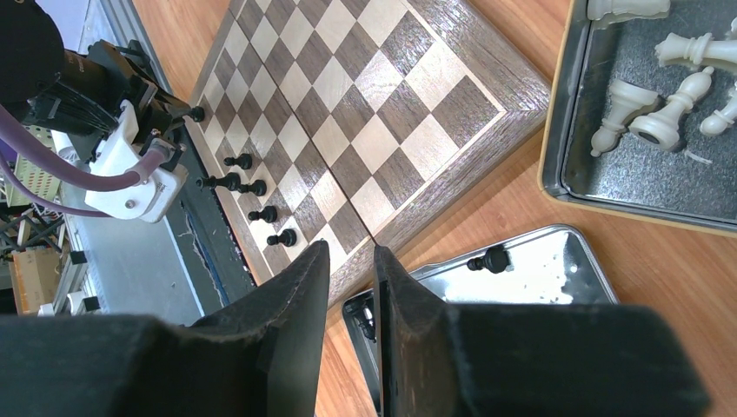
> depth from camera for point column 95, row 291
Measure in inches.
30.1 inches
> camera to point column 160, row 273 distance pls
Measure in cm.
55.3 centimetres
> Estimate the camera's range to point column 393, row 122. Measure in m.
0.247 metres
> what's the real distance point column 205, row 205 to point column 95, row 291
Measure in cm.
50.2 centimetres
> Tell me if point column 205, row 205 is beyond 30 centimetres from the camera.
yep
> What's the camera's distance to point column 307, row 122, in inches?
11.8 inches
